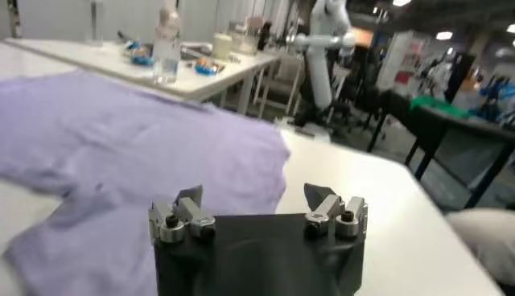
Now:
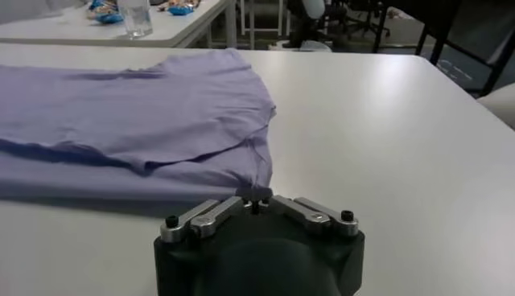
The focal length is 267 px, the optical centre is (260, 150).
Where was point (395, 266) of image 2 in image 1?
out of view
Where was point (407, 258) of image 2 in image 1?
out of view
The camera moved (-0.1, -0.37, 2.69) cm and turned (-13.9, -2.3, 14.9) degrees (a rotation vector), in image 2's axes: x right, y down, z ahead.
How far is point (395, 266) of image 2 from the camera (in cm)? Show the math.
Same point in image 1: out of view, so can't triangulate
Depth by eye ≈ 20.0 cm
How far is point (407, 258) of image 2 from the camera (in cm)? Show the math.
Same point in image 1: out of view, so can't triangulate
Depth by eye ≈ 20.5 cm
